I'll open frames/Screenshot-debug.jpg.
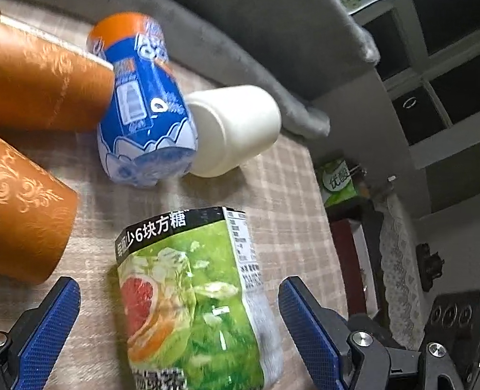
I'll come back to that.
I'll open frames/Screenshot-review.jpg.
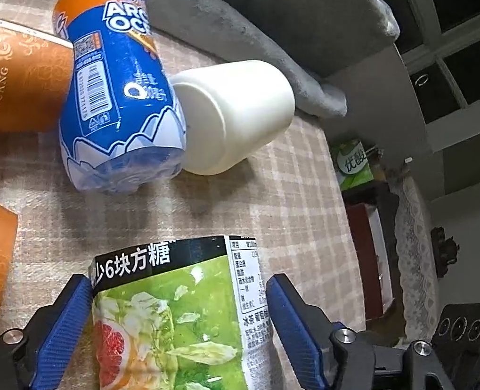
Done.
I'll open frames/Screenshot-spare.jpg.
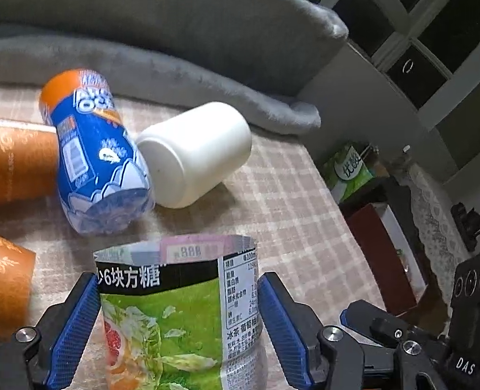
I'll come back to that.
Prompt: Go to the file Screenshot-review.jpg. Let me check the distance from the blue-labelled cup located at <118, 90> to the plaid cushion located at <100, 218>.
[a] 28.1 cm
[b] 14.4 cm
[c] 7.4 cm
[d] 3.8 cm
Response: c

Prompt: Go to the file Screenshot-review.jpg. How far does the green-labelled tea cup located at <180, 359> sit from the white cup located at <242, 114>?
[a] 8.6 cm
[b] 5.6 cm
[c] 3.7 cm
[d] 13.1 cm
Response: d

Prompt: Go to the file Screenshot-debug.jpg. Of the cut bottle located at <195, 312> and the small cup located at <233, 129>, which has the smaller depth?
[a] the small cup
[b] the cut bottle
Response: b

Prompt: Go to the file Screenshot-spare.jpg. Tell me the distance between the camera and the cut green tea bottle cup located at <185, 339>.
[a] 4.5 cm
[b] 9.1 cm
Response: b

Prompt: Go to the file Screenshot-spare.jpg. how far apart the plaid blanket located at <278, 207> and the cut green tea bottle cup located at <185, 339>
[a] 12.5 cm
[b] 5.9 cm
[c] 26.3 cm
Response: c

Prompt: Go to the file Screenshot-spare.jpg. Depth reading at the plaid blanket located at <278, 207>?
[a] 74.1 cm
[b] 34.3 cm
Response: b

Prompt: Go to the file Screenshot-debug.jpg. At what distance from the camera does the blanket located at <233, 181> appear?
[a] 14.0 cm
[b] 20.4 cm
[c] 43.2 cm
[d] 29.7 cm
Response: d

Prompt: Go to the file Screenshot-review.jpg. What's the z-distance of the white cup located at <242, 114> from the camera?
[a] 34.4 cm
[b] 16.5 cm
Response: b

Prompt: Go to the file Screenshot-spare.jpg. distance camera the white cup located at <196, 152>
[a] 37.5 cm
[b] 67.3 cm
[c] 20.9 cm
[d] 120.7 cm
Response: c

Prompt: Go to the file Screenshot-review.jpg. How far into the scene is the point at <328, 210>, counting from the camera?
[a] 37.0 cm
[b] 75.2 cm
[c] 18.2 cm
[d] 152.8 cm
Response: a

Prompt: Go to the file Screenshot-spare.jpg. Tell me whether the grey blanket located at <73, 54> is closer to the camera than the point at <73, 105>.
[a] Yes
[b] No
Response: b

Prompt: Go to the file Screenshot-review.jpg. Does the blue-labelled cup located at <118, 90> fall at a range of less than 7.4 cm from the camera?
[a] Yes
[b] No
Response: b

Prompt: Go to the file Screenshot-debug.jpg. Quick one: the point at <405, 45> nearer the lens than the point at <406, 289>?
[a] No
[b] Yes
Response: a

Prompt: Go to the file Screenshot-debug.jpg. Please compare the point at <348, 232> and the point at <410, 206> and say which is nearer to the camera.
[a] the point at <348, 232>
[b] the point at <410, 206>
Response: a

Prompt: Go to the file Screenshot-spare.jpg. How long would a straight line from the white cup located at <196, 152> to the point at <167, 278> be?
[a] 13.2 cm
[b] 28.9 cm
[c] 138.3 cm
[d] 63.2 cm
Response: a

